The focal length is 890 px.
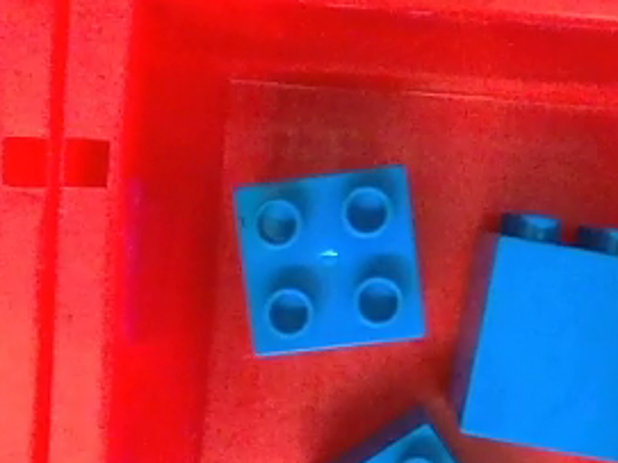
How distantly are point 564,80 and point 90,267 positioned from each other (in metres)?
0.10

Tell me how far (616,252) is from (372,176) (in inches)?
1.92

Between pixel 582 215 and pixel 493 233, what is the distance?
3.0cm

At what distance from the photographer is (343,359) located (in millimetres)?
200

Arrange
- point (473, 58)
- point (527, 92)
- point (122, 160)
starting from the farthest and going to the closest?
point (527, 92), point (473, 58), point (122, 160)

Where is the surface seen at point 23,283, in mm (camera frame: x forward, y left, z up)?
(127, 41, -8)

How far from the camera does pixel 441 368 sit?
0.651ft

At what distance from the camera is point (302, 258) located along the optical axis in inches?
6.45

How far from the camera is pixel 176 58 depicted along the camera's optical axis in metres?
0.15

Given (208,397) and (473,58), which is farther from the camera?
(208,397)

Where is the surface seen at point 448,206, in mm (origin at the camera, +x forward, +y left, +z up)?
(197, -30, 5)

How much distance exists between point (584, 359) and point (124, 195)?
9.0 centimetres

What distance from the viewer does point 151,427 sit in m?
0.15

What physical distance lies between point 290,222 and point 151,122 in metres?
0.04

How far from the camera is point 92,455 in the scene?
126mm

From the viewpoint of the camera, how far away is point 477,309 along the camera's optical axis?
17.6 centimetres

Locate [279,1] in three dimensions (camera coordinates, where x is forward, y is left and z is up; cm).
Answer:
(12.7, 0.4, 3.2)

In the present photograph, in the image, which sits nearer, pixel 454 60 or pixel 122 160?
pixel 122 160

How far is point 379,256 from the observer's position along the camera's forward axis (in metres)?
0.16

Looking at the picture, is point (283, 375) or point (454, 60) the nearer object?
point (454, 60)

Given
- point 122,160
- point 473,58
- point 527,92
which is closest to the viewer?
point 122,160

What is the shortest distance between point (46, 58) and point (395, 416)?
0.11 m

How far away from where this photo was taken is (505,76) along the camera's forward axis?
179mm
